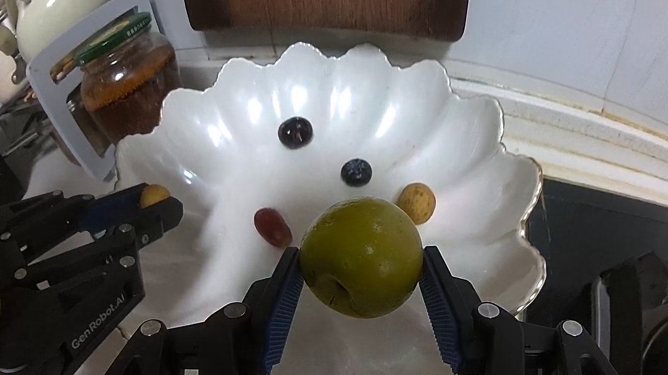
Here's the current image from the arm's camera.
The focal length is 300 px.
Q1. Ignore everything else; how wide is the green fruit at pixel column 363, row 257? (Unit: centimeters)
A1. 4.7 cm

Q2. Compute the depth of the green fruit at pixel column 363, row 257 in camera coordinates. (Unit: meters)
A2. 0.097 m

